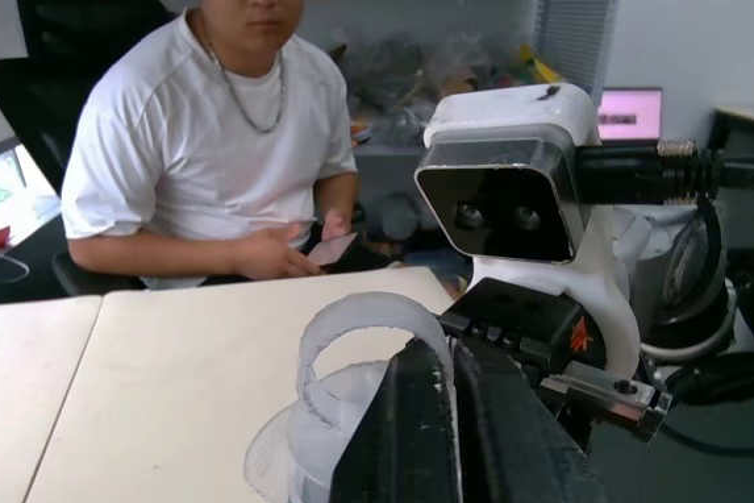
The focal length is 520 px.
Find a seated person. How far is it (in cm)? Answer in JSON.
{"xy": [209, 146], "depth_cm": 80.8}
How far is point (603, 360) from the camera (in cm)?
16.5
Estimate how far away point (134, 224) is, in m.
0.806
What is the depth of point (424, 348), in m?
0.088
